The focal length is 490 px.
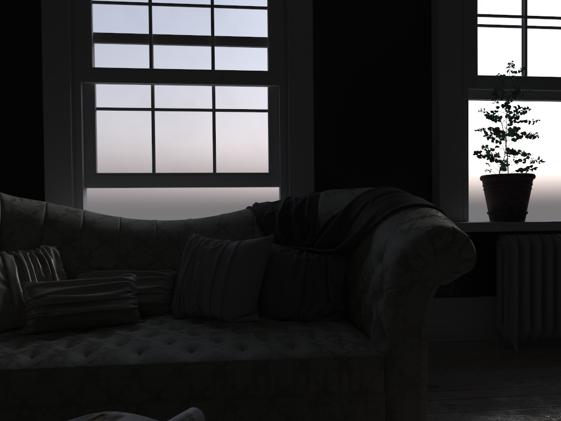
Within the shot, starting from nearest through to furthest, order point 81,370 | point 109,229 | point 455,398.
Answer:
point 81,370, point 455,398, point 109,229

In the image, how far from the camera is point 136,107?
3433mm

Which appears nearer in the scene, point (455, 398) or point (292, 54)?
point (455, 398)

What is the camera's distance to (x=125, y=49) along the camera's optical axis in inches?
132

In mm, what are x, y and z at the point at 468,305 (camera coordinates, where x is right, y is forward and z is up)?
(1446, 3732, -651)

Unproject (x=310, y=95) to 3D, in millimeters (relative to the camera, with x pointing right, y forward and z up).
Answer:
(216, 3452, 885)

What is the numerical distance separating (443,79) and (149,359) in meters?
2.85

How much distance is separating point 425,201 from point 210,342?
1.22 m

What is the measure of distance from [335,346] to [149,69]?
235 cm

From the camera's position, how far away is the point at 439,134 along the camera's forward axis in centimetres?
356

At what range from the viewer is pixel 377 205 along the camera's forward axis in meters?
2.45

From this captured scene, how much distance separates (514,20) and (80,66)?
3.18 metres

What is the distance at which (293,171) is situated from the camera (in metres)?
3.45

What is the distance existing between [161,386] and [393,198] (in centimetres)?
139

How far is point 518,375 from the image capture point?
2.94 m

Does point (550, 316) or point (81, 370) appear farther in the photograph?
point (550, 316)

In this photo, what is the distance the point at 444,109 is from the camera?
356 cm

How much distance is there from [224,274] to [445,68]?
2.31 m

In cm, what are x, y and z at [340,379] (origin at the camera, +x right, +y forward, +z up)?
(24, 194, -64)

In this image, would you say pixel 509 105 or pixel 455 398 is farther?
pixel 509 105

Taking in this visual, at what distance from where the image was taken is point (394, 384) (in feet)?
6.48

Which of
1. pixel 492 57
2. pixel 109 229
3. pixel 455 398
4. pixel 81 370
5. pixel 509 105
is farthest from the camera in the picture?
pixel 492 57

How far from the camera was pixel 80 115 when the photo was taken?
3317 millimetres
